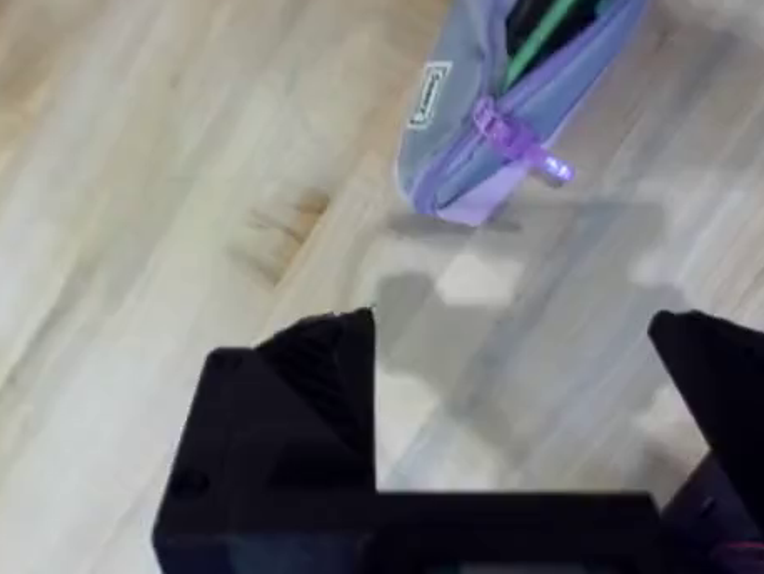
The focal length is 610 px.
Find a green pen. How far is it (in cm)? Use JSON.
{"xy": [534, 40], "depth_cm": 34.0}
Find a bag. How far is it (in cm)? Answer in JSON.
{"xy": [482, 129], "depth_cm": 30.3}
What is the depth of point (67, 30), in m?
0.450
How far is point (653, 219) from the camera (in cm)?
37.8
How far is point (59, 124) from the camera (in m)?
0.452
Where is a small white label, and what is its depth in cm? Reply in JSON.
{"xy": [437, 67], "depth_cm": 34.8}
